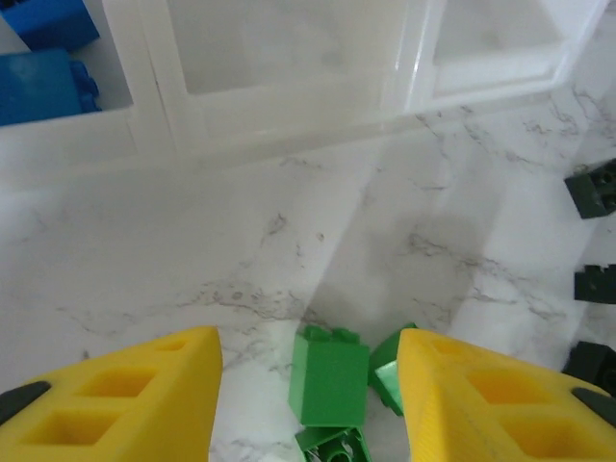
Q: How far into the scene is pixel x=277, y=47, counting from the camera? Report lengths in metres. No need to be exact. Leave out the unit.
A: 0.22
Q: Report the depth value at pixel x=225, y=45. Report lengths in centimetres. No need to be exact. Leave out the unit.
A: 22
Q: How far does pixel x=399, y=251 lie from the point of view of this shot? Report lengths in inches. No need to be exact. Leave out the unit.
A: 9
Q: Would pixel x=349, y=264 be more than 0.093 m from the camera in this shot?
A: Yep
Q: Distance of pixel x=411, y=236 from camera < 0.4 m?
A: Yep
